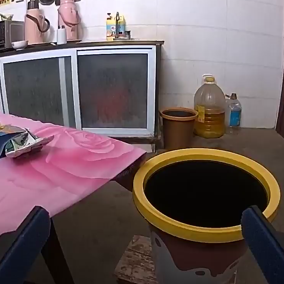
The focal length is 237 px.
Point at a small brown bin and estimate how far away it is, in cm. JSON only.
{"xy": [178, 125], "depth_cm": 156.0}
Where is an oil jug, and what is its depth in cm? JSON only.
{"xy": [209, 109], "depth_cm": 181.9}
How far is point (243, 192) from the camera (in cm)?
48.0
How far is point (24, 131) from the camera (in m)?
0.40
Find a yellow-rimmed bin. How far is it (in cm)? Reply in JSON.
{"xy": [204, 194], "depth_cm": 54.4}
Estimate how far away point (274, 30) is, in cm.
174.1
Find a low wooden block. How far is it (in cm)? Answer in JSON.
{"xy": [135, 267], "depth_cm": 53.0}
